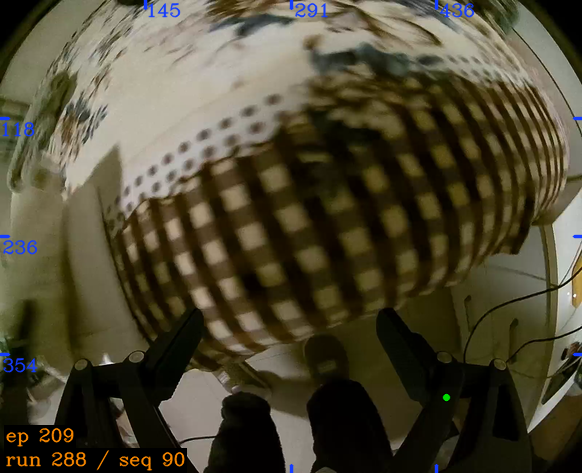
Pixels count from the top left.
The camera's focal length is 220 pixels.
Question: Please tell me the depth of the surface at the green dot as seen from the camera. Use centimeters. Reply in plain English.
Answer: The depth is 4.3 centimetres.

